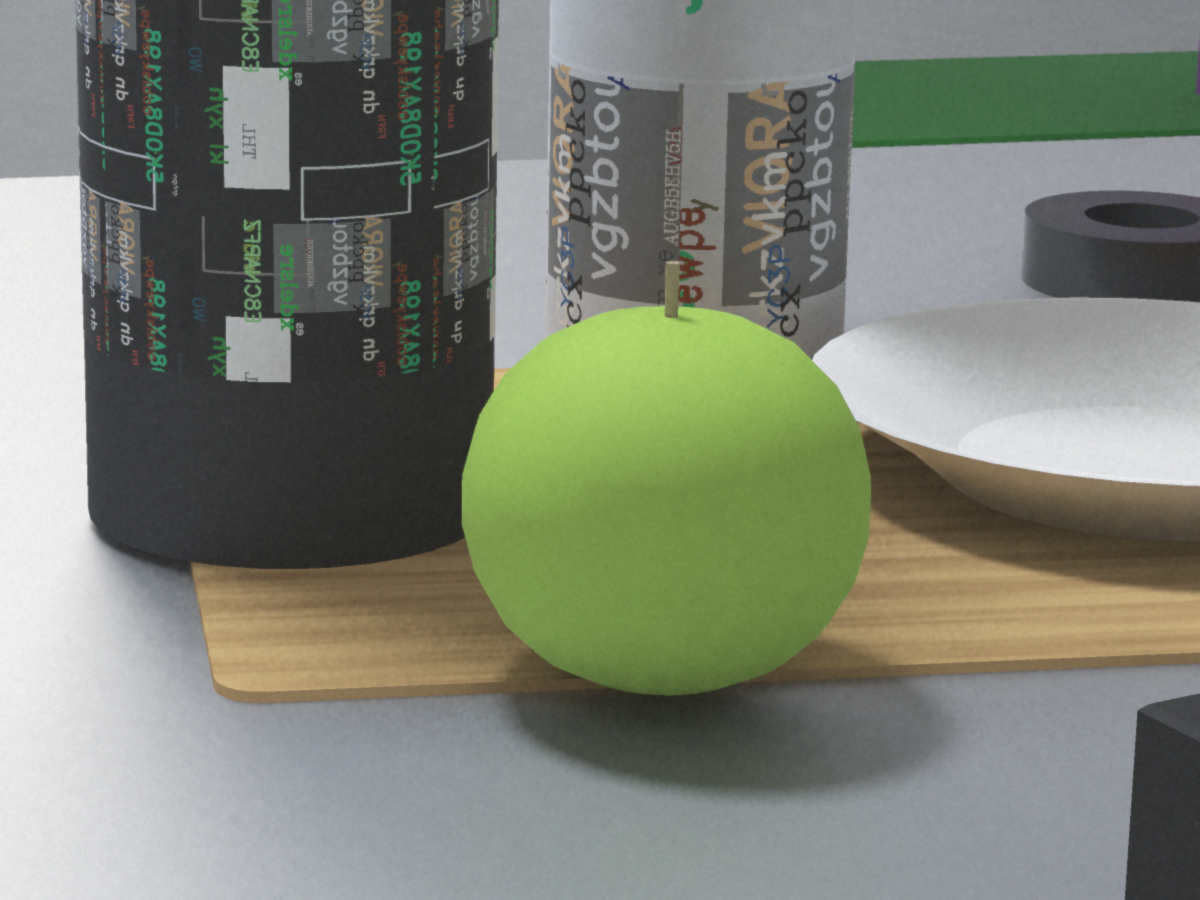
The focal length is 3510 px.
1. Quick sanity check: pixel (254, 563) more than 45 cm out from the camera?
yes
2. Judge whether pixel (539, 218) lies more than 57 cm away from the camera.
yes
3. Which is more close to camera, pixel (67, 231) or pixel (410, 322)?
pixel (410, 322)
4. Depth of pixel (762, 173) from the viewer?
around 82 cm
5. Check whether the distance from the camera to pixel (683, 276) exceeds 39 cm.
yes
